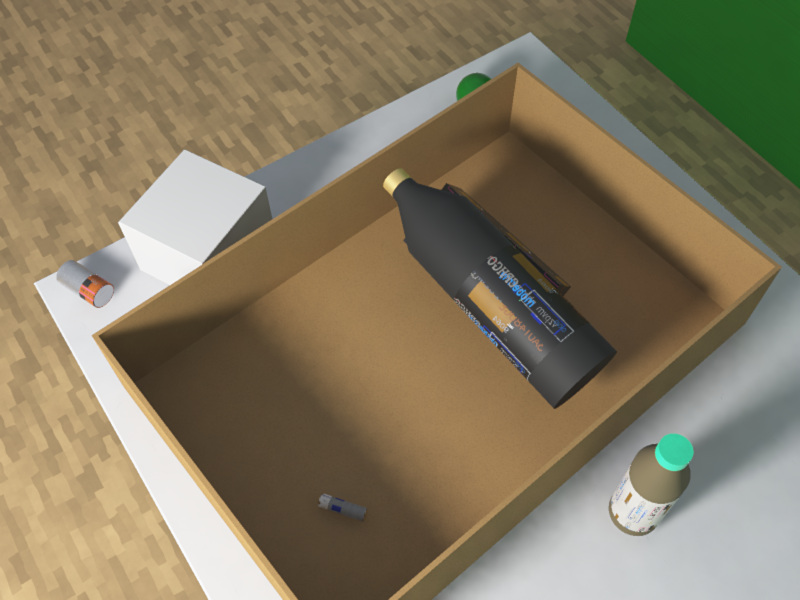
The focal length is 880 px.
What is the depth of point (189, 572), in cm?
150.5
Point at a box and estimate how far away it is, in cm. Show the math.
Location: (192, 216)
Edges: (130, 246), (241, 176)
Apparent size = √((241 - 130)² + (246 - 176)²) = 131 px
Actual size ≈ 15.2 cm
Distance from the camera = focal length · actual size / apparent size = 880 · 15.2 / 131 = 102.1 cm
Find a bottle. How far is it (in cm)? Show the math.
Location: (651, 485)
Edges: (629, 466), (675, 500)
Apparent size = √((675 - 629)² + (500 - 466)²) = 57 px
Actual size ≈ 5.1 cm
Distance from the camera = focal length · actual size / apparent size = 880 · 5.1 / 57 = 78.7 cm
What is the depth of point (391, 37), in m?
2.188
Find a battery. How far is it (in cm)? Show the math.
Location: (342, 507)
Edges: (319, 499), (365, 515)
Apparent size = √((365 - 319)² + (515 - 499)²) = 49 px
Actual size ≈ 5.1 cm
Distance from the camera = focal length · actual size / apparent size = 880 · 5.1 / 49 = 91.6 cm
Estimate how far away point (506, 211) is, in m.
1.120
